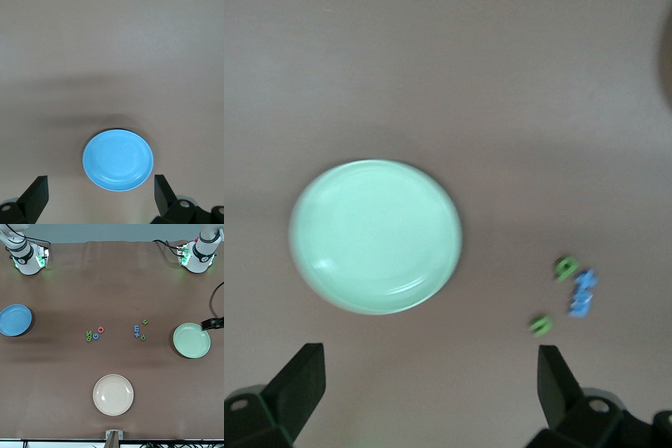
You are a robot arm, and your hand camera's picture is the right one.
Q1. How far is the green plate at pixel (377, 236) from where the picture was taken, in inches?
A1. approximately 18.3 inches

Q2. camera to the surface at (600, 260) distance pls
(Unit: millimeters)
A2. approximately 501 millimeters

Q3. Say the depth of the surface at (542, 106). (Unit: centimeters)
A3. approximately 43.4 centimeters

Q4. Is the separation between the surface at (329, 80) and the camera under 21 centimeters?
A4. no

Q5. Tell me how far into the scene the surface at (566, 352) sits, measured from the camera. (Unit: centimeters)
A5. approximately 54.5 centimeters

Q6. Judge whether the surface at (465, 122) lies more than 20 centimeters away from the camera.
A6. yes

